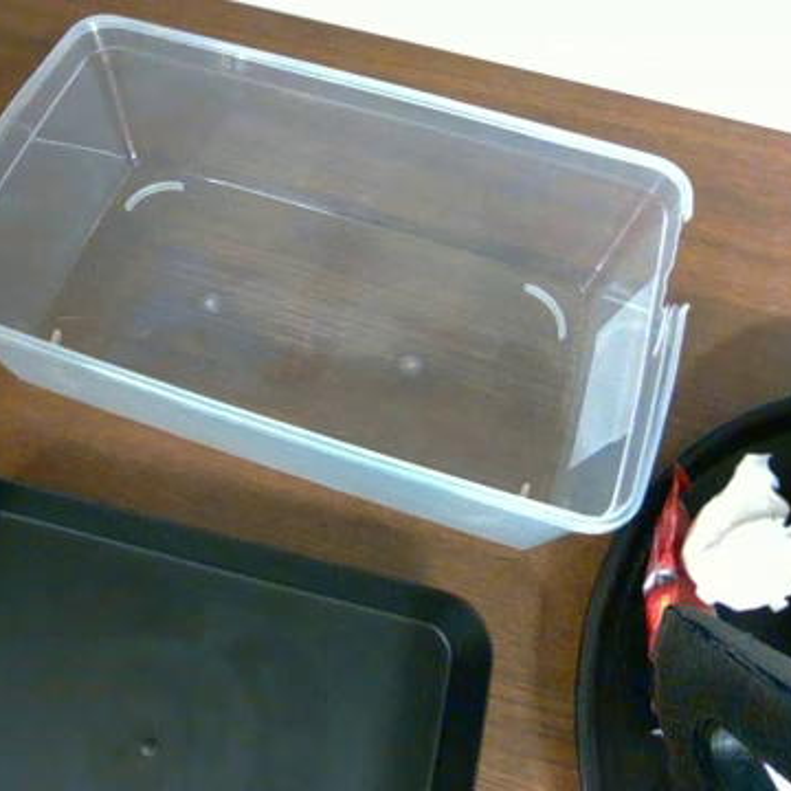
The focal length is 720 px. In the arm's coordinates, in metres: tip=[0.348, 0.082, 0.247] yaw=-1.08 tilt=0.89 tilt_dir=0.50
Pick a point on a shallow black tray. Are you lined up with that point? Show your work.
Shallow black tray: pixel (194, 660)
Spot straight below the gripper: (310, 705)
Offset right in the picture ~ -0.055 m
Offset up in the picture ~ 0.019 m
Picture right, in the arm's axes = (cos(yaw), sin(yaw)) = (cos(-1.08), sin(-1.08)) = (0.471, -0.882)
Picture up, in the arm's axes = (-sin(yaw), cos(yaw)) = (0.882, 0.471)
Move = offset right * picture right + offset up * picture up = -0.055 * (0.471, -0.882) + 0.019 * (0.882, 0.471) = (-0.009, 0.057) m
Target = tip + move = (0.348, 0.082) + (-0.009, 0.057) = (0.339, 0.139) m
Length of the move = sqrt((-0.009)**2 + 0.057**2) = 0.058 m
Lined up (within 0.02 m)? 0.058 >= 0.02, so no
